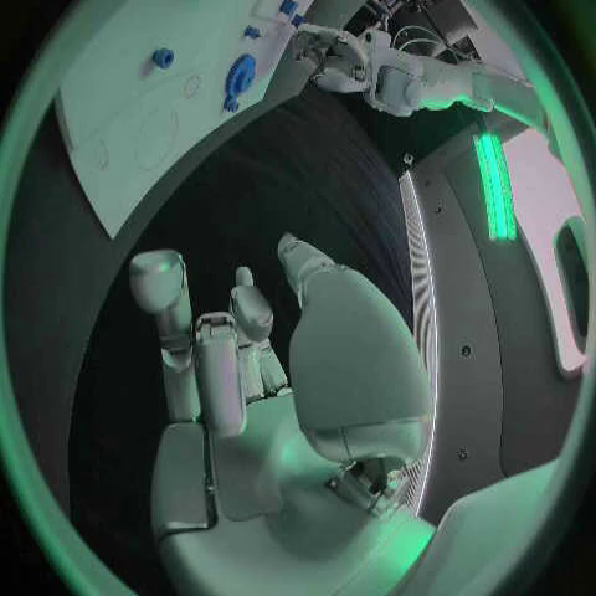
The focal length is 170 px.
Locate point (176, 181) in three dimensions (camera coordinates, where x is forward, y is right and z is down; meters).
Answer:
(0.219, -0.196, -0.157)

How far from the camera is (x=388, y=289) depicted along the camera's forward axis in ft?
3.733

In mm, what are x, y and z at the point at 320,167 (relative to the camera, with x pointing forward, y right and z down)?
(1021, 192, -722)

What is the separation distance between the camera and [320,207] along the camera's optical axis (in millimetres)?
919

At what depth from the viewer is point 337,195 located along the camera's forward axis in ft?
3.406

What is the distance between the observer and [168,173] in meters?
0.183

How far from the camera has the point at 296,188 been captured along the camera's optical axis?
2.781 ft

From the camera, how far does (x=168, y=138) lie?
0.442 feet

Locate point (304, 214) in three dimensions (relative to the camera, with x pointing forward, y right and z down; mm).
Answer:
(842, 62, -351)

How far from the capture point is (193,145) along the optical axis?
7.62 inches

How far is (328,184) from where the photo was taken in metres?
1.014

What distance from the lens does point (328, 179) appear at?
103.0 cm
